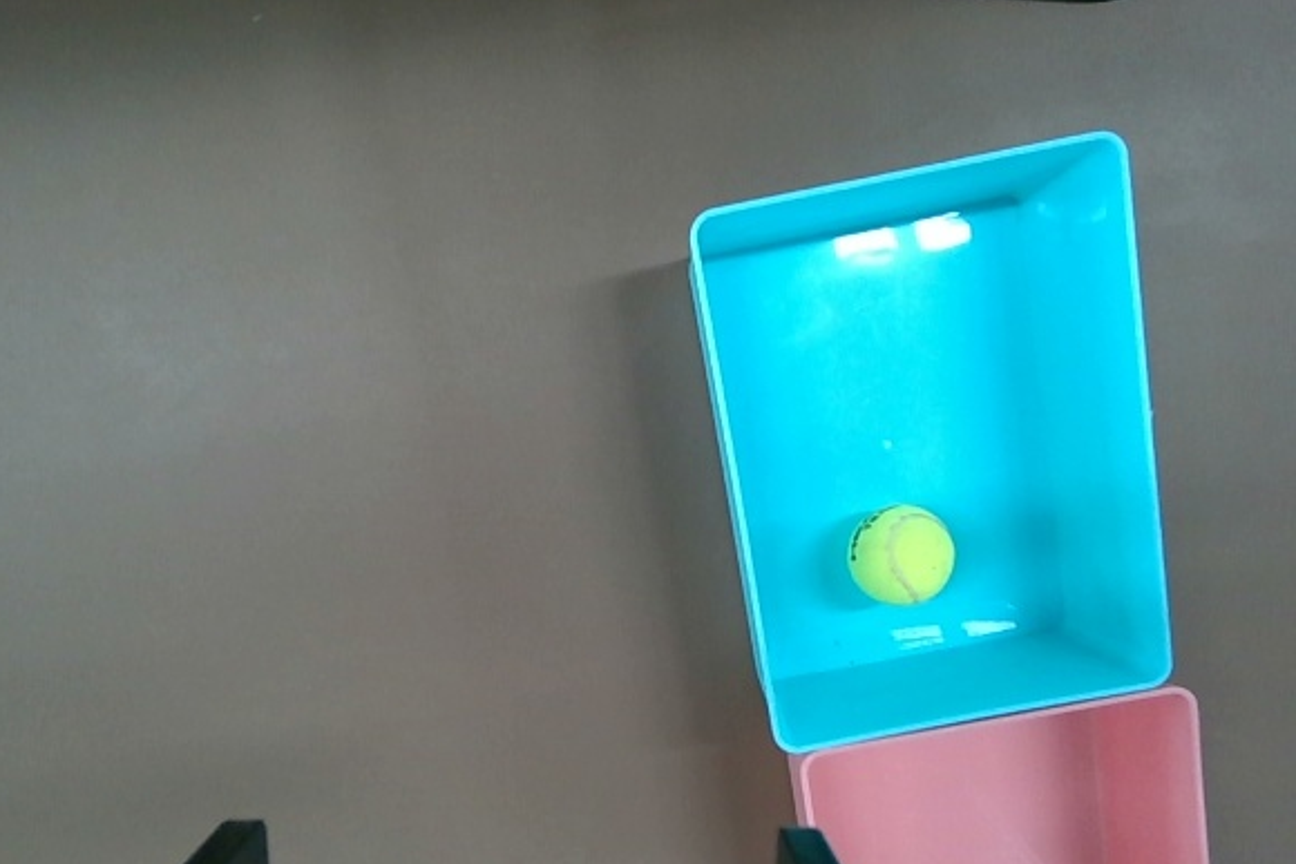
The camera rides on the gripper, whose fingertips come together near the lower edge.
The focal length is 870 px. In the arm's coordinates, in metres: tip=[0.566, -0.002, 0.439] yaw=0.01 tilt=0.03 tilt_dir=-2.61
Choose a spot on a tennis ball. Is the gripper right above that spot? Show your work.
Tennis ball: at (901, 552)
Spot straight below the gripper: (580, 535)
Gap right in the image ≈ 0.203 m
Gap up in the image ≈ -0.006 m
Image right, in the arm's axes = (cos(yaw), sin(yaw)) = (cos(0.01), sin(0.01)) = (1.000, 0.010)
Image up, in the arm's axes = (-sin(yaw), cos(yaw)) = (-0.010, 1.000)
Move = gap right · image right + gap up · image up = 0.203 · (1.000, 0.010) + (-0.006) · (-0.010, 1.000) = (0.203, -0.004) m
New position = tip + move = (0.566, -0.002) + (0.203, -0.004) = (0.769, -0.006) m
Length of the move = √(0.203² + (-0.004)²) = 0.203 m
Lined up (within 0.02 m)? 0.203 ≥ 0.02, so no
